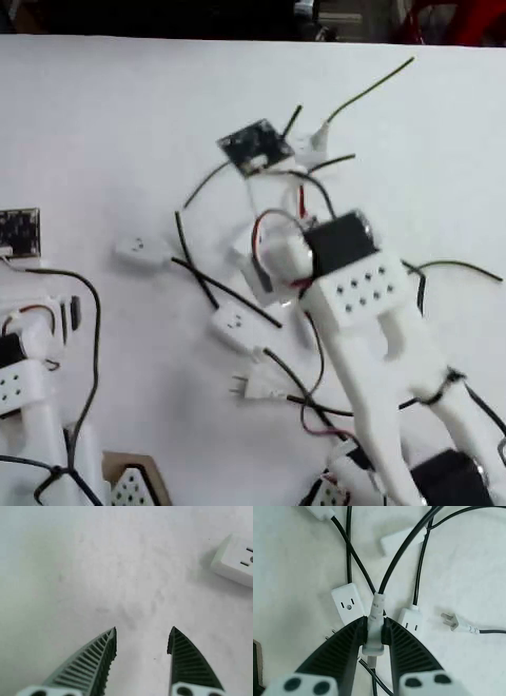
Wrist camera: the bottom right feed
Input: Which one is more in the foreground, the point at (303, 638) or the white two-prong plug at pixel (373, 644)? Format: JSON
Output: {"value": "white two-prong plug at pixel (373, 644)"}
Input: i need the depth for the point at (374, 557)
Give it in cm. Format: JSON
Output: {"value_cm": 22.6}
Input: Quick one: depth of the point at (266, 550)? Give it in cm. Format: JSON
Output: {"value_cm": 22.1}
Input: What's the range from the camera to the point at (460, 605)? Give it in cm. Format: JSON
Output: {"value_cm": 23.7}
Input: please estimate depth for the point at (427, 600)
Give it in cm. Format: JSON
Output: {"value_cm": 23.5}
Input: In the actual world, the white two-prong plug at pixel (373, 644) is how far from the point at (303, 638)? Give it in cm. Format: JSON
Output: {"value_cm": 14.7}
